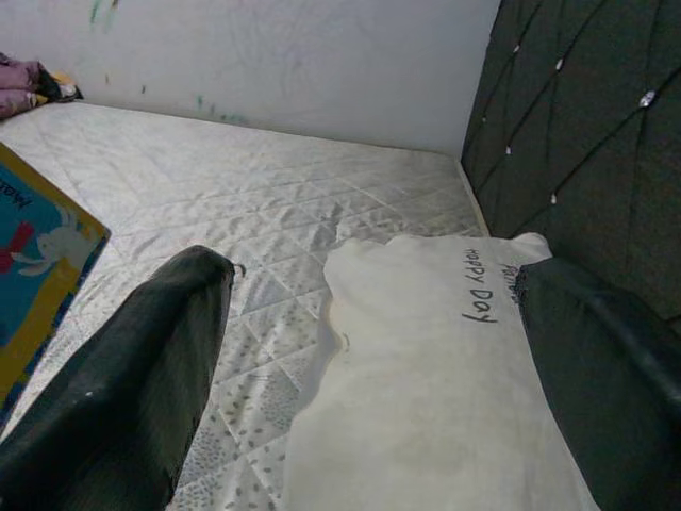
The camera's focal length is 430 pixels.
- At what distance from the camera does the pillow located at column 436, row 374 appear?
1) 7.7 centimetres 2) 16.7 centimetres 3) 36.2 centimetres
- 3
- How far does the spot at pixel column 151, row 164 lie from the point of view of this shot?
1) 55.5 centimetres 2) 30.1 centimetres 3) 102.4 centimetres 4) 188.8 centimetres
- 3
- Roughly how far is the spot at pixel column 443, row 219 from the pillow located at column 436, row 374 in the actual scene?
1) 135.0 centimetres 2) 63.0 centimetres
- 2
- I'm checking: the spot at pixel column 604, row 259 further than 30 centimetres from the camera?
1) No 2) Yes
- 2
